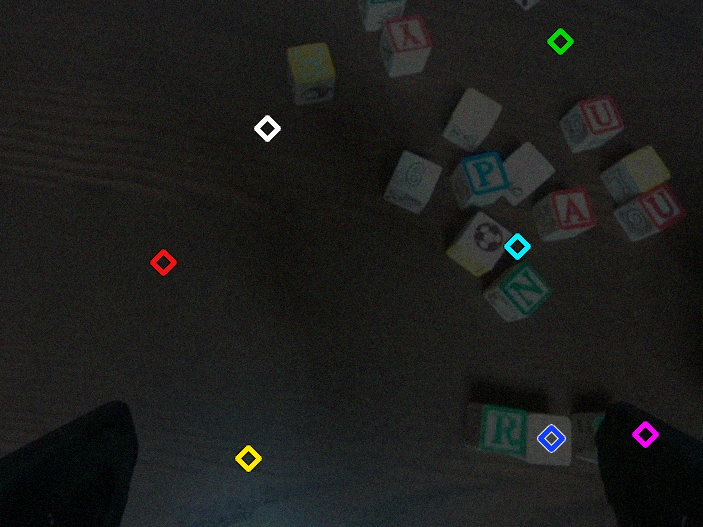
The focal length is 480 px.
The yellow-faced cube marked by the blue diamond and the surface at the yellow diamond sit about 194 millimetres from each other.
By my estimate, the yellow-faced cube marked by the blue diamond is 298 millimetres from the camera.
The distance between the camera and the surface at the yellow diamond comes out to 307 millimetres.
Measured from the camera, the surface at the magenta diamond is 80 millimetres away.
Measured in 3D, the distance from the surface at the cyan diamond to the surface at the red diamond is 258 millimetres.
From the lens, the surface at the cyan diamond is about 359 millimetres away.
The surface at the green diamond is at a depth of 408 millimetres.
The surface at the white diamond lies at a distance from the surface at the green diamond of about 266 millimetres.
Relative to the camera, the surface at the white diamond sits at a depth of 360 millimetres.
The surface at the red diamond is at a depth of 330 millimetres.
